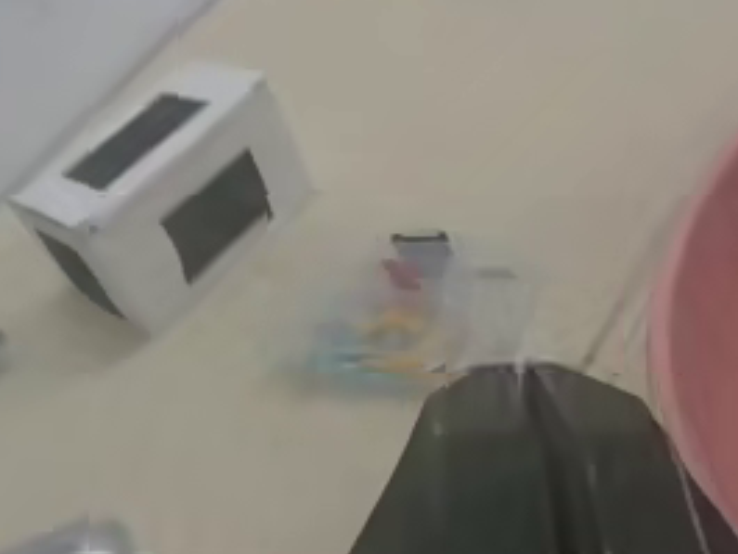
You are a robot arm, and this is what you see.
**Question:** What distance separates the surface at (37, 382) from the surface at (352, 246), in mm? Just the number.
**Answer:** 157

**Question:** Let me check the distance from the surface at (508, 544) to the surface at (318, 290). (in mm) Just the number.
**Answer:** 420

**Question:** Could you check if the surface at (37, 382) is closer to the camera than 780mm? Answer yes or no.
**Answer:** Yes.

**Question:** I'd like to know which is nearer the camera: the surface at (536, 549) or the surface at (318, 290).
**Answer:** surface at (536, 549)

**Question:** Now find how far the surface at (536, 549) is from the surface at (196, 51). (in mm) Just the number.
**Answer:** 687

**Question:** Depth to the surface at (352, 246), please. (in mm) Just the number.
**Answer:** 502

